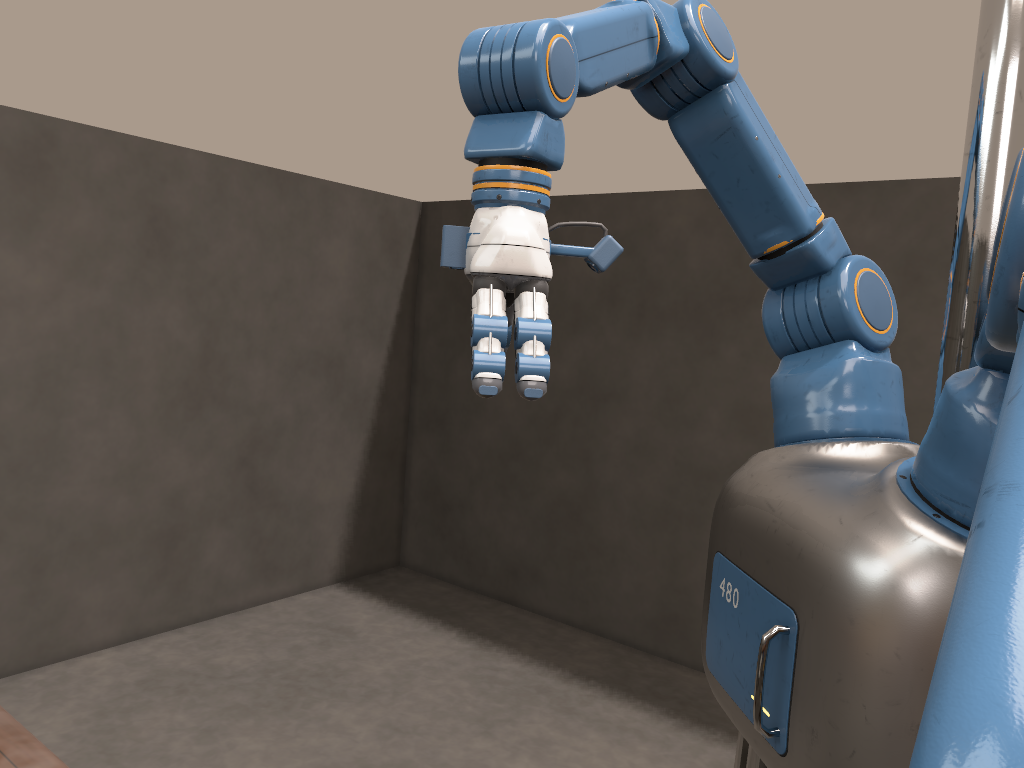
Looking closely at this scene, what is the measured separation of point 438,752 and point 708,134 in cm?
176.0

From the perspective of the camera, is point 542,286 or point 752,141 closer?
point 542,286

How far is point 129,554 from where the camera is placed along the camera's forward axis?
250.7 cm

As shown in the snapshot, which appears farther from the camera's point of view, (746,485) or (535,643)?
(535,643)

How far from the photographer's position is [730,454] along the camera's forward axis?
8.348 feet

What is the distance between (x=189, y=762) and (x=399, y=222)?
212.2 cm

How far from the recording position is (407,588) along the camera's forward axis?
321.4 cm

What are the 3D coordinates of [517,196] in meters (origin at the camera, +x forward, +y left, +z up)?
(0.565, -0.004, 0.135)

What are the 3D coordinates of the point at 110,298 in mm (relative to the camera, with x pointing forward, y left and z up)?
(2374, 1216, 259)

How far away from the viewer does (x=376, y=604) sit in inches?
118.74

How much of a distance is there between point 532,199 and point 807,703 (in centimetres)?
45.6

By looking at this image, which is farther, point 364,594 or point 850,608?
point 364,594

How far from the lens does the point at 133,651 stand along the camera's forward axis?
247.6 cm

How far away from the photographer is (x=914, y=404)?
221.1 centimetres

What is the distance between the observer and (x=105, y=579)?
8.052 feet

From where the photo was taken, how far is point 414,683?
7.865ft

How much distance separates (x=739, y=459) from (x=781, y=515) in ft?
6.18

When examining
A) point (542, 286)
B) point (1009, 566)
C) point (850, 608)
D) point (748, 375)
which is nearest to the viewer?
point (1009, 566)

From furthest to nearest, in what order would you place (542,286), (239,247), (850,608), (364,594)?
(364,594)
(239,247)
(850,608)
(542,286)

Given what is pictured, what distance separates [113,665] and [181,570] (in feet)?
1.21

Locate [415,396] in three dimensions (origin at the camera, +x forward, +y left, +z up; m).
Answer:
(3.411, 0.420, -0.054)

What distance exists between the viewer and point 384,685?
2.37 metres

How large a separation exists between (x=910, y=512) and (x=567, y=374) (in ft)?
7.62
